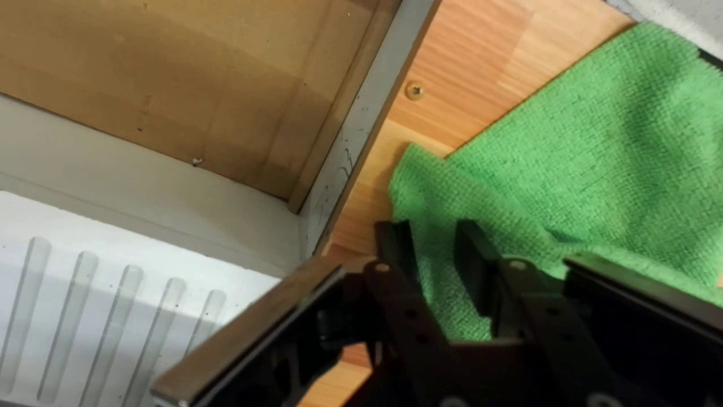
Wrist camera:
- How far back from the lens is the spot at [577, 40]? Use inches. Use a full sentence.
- The distance between the lens and the spot at [577, 40] is 6.8 in.
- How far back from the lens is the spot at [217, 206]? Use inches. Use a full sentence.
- The distance between the lens and the spot at [217, 206] is 9.6 in.
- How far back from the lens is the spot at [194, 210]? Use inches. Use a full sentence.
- The distance between the lens and the spot at [194, 210] is 8.8 in.
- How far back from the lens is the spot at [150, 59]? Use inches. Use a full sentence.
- The distance between the lens and the spot at [150, 59] is 9.6 in.
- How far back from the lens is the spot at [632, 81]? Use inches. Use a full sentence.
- The distance between the lens and the spot at [632, 81] is 7.0 in.
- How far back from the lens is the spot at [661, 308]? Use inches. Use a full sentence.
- The distance between the lens and the spot at [661, 308] is 3.9 in.
